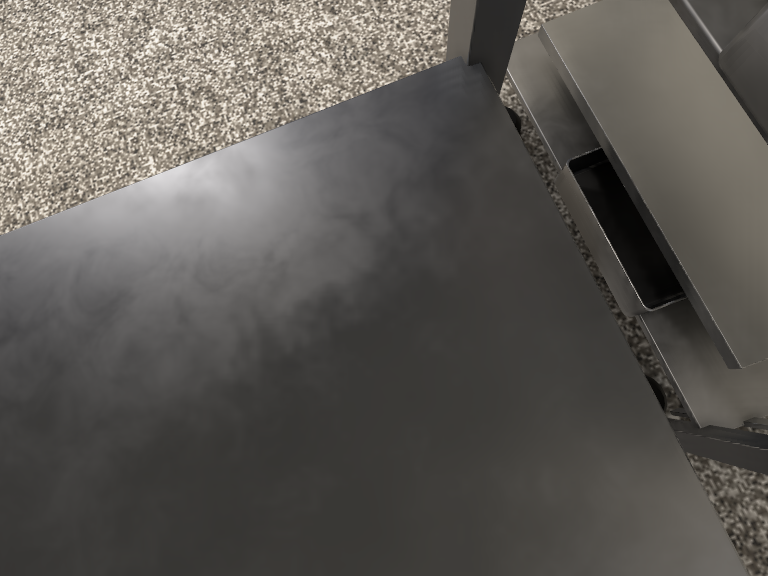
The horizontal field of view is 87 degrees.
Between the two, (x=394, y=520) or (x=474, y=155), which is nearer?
(x=394, y=520)

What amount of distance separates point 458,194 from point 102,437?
430 millimetres

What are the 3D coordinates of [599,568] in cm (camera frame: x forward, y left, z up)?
(34.1, -18.1, -23.5)

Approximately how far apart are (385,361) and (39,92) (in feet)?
3.736

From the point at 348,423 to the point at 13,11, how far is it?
1.386 meters

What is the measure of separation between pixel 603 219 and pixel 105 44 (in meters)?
1.172

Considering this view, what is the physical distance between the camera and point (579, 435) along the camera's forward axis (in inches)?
14.31

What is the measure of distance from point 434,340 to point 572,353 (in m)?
0.128

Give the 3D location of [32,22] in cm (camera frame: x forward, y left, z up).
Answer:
(101.6, 87.9, 66.4)

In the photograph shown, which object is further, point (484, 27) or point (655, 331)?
point (655, 331)

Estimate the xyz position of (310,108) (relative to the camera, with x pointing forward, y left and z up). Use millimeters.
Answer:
(897, 162, 396)

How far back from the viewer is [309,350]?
15.74 inches

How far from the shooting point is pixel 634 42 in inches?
21.33

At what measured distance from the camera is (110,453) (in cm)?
39.5

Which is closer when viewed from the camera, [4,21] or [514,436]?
[514,436]

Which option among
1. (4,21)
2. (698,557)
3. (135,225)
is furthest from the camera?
(4,21)

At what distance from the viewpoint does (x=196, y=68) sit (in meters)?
0.945

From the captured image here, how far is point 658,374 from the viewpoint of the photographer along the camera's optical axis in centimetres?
72.2

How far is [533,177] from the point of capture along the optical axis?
0.418 m

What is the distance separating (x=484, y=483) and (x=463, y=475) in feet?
0.063

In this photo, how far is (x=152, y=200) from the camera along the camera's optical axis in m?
0.450

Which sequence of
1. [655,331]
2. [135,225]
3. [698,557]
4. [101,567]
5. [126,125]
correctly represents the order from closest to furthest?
[698,557] → [101,567] → [135,225] → [655,331] → [126,125]

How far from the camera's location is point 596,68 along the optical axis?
53.8 centimetres
